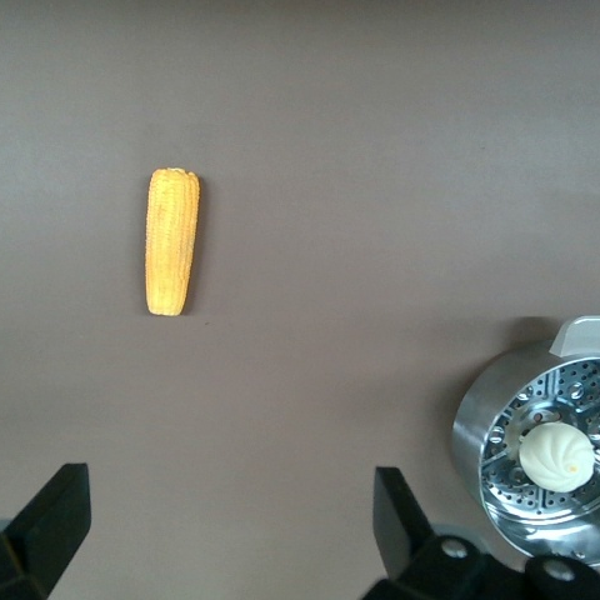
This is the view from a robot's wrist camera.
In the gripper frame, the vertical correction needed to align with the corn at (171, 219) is 10.5 cm up.
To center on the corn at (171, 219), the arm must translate left.
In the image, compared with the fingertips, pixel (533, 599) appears lower.
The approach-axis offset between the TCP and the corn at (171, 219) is 34.8 cm.
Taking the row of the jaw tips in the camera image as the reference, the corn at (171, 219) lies above it.
